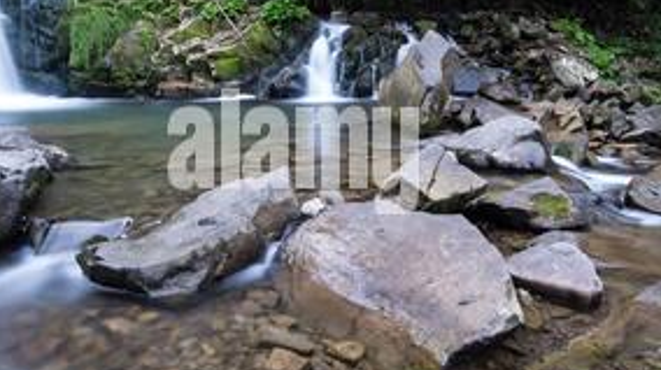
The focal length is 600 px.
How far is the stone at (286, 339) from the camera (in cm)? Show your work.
Edges: (256, 333), (315, 345)
Real size ~ 29.6 cm
Size in pixels = sqrt((315 - 256)**2 + (345 - 333)**2) = 60 px
Depth = focal length * real size / size in pixels = 600 * 29.6 / 60 = 296.0 cm
